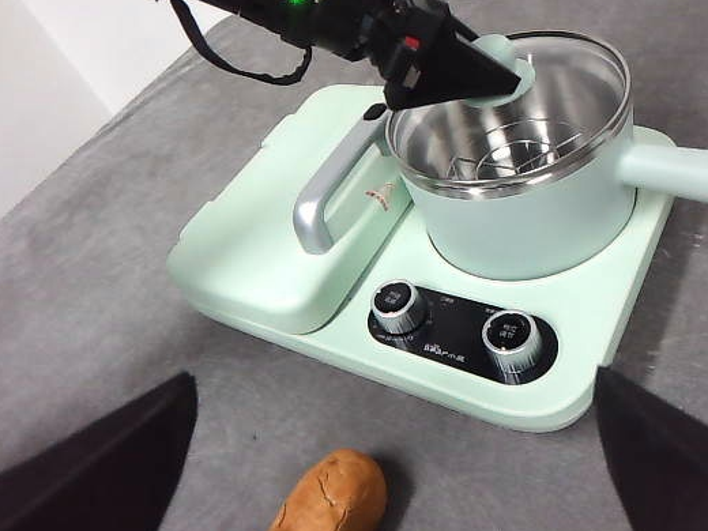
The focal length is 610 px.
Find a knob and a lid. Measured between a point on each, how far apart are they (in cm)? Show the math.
Knob: pixel (398, 302), depth ≈ 41.0 cm
Lid: pixel (470, 150), depth ≈ 43.4 cm
Offset in the image plane ≈ 11.8 cm
Depth offset = 43.4 - 41.0 = 2.4 cm
Total distance = √(offset in the image plane² + depth offset²) = √(11.8² + 2.4²) = 12.0 cm
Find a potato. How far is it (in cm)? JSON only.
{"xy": [324, 523], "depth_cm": 35.2}
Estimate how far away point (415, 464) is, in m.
0.409
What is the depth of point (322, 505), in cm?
35.9
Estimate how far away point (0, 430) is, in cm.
56.1
